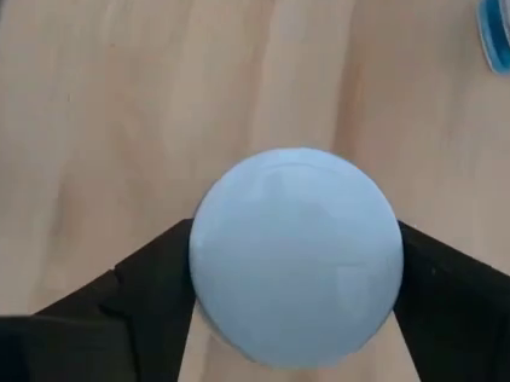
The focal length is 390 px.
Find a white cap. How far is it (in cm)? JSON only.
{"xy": [296, 238], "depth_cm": 8.6}
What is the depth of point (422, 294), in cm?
8.1
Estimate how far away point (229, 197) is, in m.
0.089
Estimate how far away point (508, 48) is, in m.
0.208
